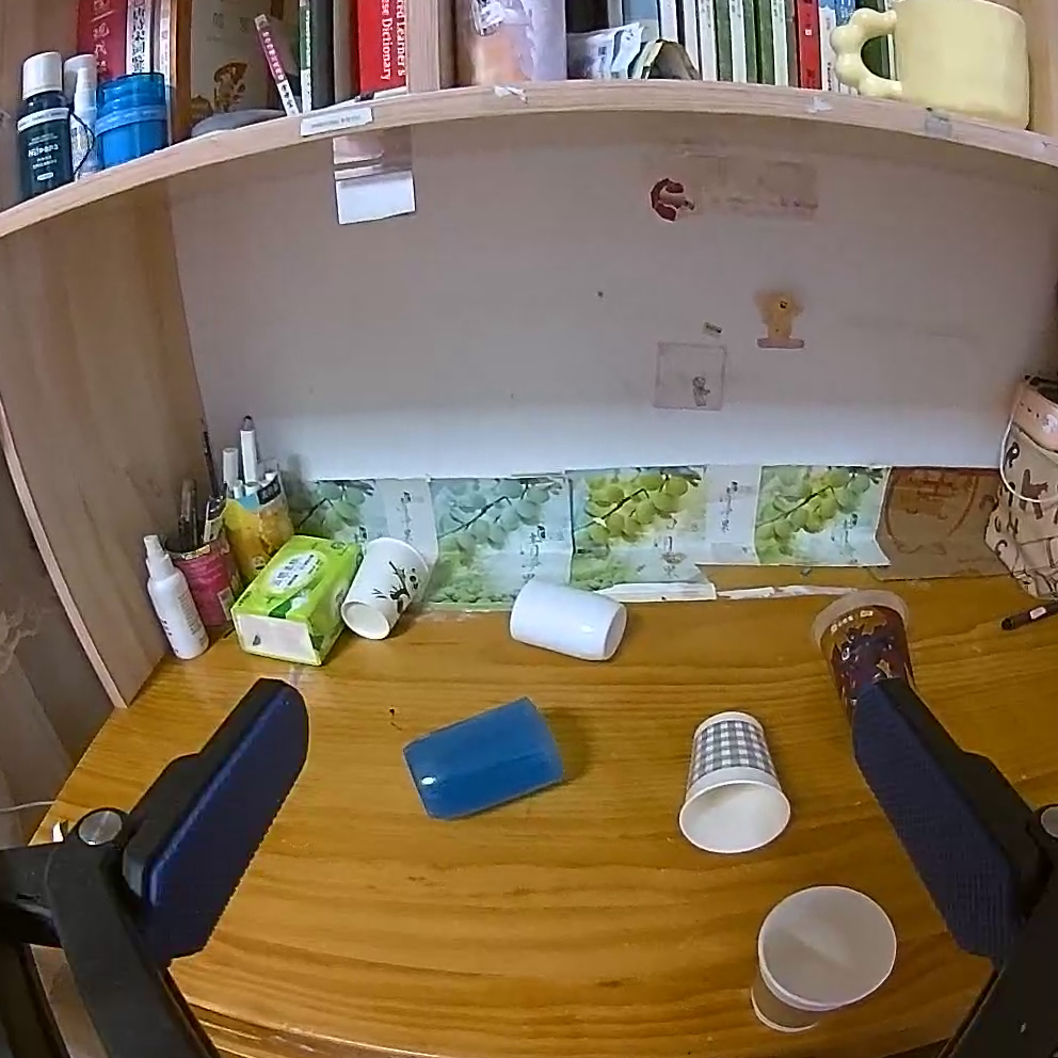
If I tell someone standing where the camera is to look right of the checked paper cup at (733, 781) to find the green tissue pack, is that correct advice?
no

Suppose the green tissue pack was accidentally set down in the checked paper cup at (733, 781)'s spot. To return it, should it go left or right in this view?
left

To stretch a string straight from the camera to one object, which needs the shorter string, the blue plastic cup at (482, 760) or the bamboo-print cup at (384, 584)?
the blue plastic cup

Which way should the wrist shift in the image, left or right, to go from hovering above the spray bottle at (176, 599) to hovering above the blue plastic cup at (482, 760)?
right

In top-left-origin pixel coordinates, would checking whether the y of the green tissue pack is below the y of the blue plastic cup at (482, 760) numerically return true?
yes

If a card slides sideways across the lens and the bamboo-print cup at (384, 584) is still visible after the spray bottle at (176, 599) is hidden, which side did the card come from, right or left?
left

